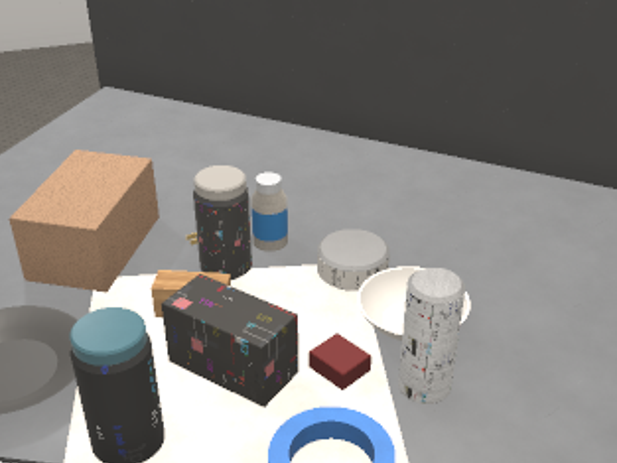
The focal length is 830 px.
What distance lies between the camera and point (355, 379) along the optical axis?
82.9 centimetres

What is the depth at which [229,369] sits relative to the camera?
0.802 m

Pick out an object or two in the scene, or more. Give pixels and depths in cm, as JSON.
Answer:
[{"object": "bottle", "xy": [269, 213], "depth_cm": 99.3}, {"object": "block", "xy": [340, 361], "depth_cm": 82.3}, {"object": "can", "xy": [430, 333], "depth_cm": 75.1}]

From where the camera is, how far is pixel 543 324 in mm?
907

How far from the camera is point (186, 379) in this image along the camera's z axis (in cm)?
83.5

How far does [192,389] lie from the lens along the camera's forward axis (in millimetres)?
824

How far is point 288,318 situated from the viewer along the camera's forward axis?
0.794 m

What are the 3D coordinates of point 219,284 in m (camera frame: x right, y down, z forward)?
(-0.089, 0.055, 0.838)

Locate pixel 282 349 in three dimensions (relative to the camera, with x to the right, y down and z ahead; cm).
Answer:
(-2.4, 11.5, 79.6)

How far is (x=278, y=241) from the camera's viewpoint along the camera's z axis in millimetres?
1019

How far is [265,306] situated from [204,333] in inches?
2.54

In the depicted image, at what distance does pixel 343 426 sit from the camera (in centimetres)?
75.6
